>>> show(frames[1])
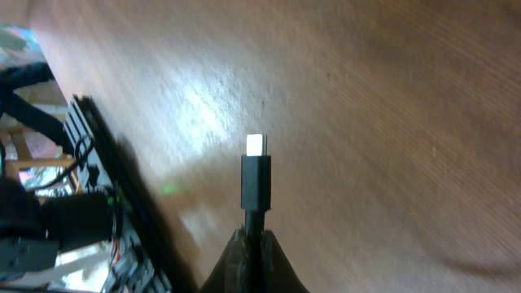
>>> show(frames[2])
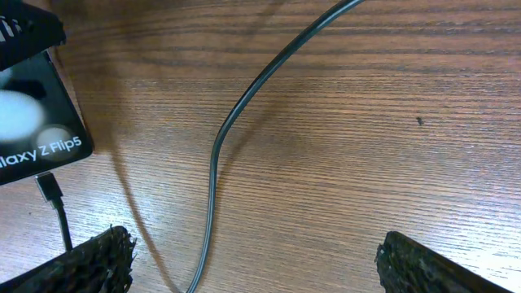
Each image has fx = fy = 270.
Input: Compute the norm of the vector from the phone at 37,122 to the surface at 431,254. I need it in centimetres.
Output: around 23.1 cm
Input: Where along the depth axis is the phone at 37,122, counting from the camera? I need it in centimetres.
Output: around 18.0 cm
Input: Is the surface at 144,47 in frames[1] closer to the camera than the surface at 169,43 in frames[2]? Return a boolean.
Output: false
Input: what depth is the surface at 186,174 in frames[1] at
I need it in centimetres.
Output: around 27.2 cm
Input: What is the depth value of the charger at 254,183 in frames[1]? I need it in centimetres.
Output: around 9.2 cm
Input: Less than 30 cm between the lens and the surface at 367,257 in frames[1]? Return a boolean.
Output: true
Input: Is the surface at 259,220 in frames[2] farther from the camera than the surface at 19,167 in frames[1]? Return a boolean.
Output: false
